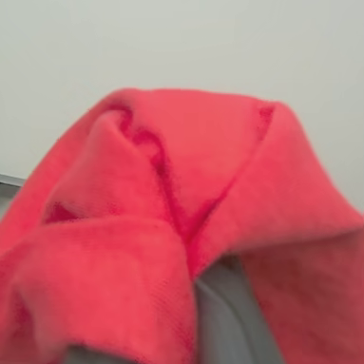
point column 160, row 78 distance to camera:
643 mm
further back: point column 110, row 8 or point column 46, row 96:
Point column 46, row 96
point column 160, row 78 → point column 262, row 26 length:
161 mm
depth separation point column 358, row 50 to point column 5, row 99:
238 mm
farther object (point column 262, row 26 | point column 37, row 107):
Point column 37, row 107
